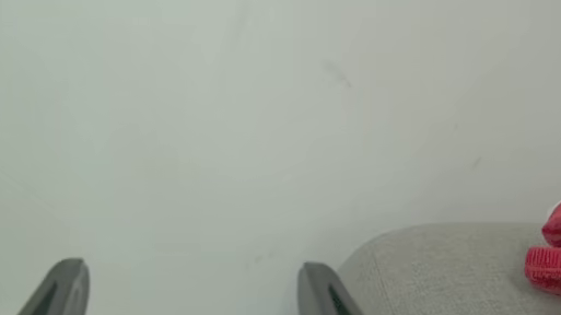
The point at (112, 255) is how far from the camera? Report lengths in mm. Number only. 641
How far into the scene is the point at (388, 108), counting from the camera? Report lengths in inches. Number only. 23.4
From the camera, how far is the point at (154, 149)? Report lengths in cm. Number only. 59.6
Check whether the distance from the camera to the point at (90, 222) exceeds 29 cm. Yes.
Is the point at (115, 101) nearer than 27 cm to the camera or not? No.
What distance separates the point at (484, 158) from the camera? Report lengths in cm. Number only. 61.9
